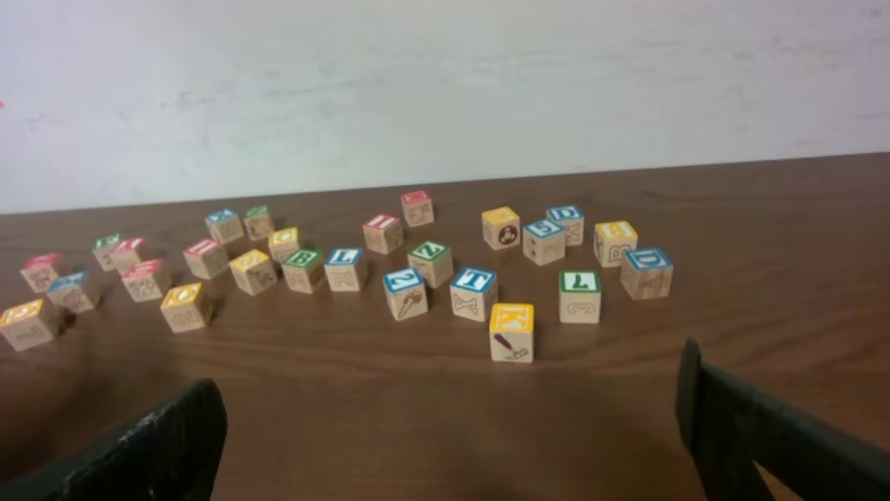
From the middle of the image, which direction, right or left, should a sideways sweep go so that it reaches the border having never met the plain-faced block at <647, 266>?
left
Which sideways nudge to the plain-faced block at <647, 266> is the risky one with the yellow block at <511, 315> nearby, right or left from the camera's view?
left
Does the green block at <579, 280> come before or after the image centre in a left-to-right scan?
after
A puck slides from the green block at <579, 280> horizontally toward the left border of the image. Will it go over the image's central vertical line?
yes
